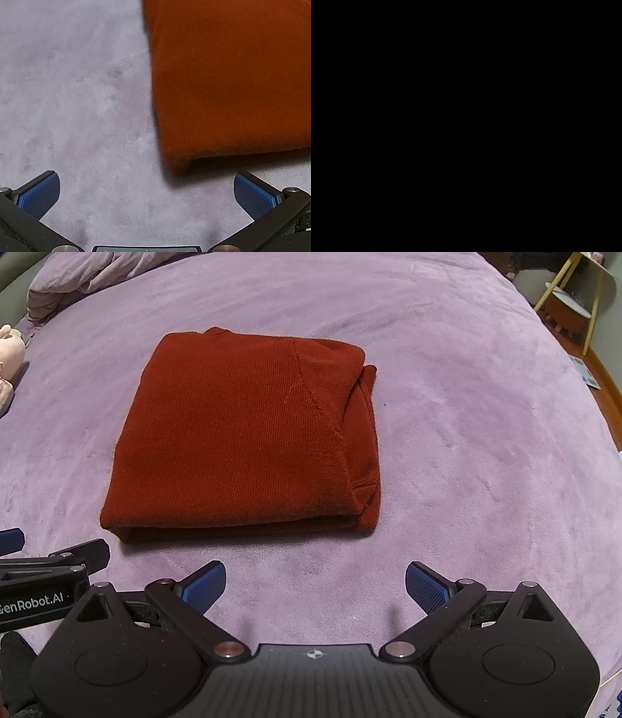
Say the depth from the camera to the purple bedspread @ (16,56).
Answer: approx. 0.30 m
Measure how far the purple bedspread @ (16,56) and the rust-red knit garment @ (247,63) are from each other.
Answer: approx. 0.27 m
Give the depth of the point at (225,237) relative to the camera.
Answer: approx. 0.20 m
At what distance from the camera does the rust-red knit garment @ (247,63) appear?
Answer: approx. 0.21 m
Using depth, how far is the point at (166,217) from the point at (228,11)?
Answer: approx. 0.19 m
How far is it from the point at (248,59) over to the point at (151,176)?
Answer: approx. 0.13 m
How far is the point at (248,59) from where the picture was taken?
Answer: approx. 0.22 m
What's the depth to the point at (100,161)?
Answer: approx. 0.23 m
